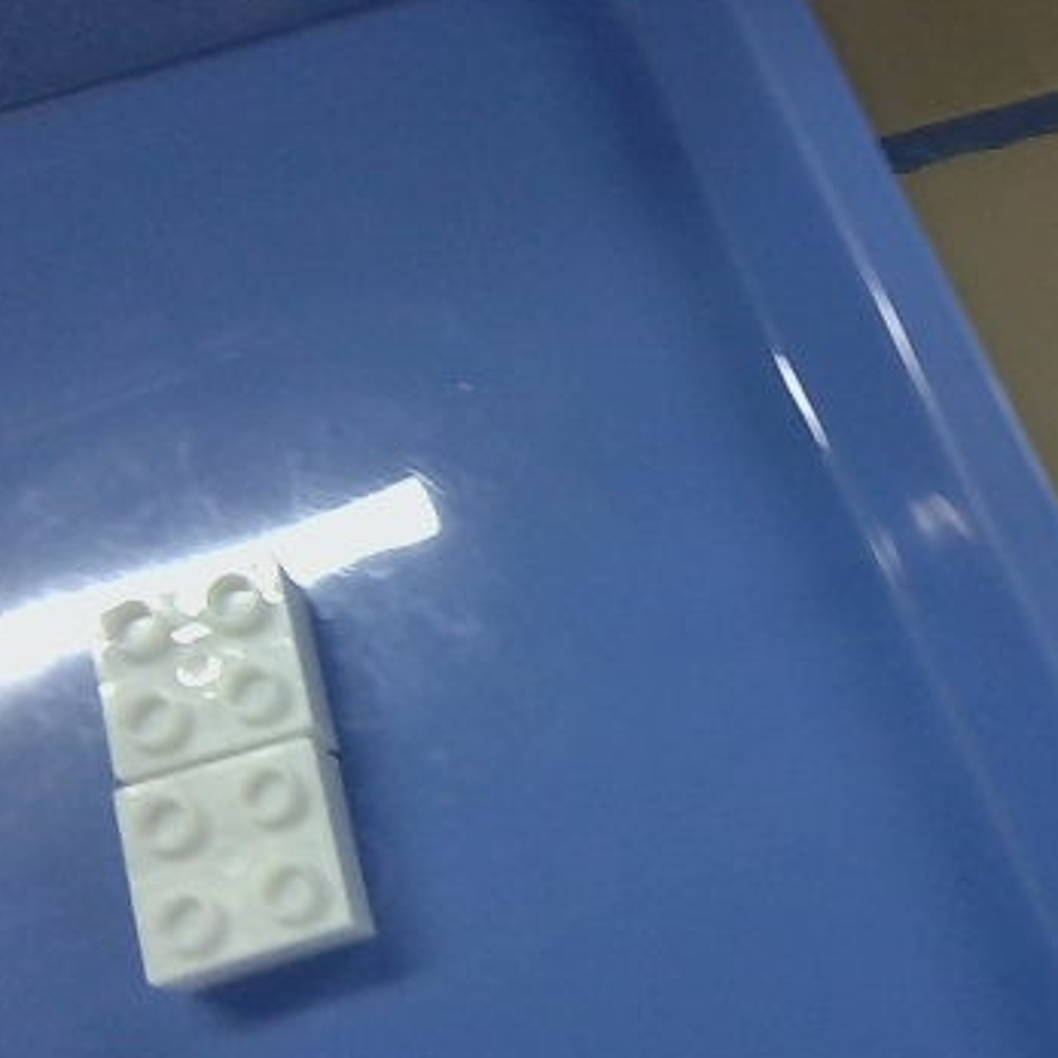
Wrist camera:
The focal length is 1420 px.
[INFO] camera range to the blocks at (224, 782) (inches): 8.9
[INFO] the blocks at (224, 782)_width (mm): 34
